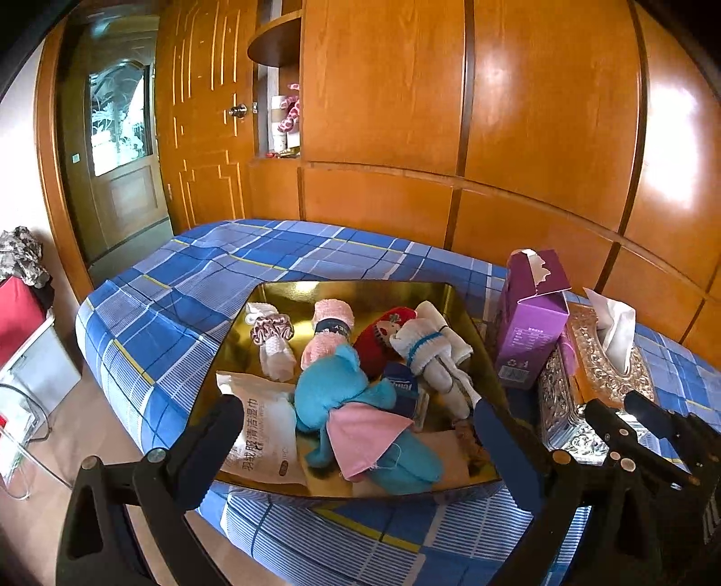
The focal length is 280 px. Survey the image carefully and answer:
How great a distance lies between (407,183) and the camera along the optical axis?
54.0 centimetres

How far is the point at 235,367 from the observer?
0.292 m

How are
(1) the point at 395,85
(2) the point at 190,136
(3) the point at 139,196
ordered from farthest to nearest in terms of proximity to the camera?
(3) the point at 139,196
(2) the point at 190,136
(1) the point at 395,85

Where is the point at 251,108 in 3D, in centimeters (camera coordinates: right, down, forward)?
(-48.2, -93.0, 92.1)

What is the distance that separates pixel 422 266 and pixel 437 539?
0.442m

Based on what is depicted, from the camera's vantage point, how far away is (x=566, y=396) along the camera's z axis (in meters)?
0.185

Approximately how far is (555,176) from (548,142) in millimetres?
70

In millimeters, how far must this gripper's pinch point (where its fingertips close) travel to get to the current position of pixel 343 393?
94

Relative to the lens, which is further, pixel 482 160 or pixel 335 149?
pixel 335 149

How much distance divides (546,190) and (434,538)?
58.1 cm

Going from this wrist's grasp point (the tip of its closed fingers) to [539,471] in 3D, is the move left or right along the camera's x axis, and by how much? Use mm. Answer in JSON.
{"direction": "right", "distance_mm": 51}

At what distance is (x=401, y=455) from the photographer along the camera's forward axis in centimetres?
17.8

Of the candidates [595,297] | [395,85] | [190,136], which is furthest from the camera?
[190,136]

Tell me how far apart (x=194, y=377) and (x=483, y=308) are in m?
0.418

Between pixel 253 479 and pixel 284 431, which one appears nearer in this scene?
pixel 253 479

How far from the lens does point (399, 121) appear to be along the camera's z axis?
1.519ft

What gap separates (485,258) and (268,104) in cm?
118.7

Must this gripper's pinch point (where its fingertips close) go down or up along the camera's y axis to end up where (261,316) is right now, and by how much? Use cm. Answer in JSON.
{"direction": "up", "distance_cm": 3.3}

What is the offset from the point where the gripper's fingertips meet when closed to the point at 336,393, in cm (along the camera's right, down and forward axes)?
(-1.7, 2.9, 8.7)

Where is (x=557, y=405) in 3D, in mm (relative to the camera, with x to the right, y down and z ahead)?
(184, 83, 198)

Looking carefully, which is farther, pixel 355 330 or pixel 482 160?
pixel 482 160

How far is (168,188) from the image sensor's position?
1390 millimetres

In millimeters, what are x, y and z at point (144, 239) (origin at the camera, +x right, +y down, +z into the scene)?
(-2426, -857, 2372)

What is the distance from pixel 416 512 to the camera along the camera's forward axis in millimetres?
182

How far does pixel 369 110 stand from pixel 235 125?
36.14 inches

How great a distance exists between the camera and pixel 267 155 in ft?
2.312

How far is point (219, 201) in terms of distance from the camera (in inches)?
50.32
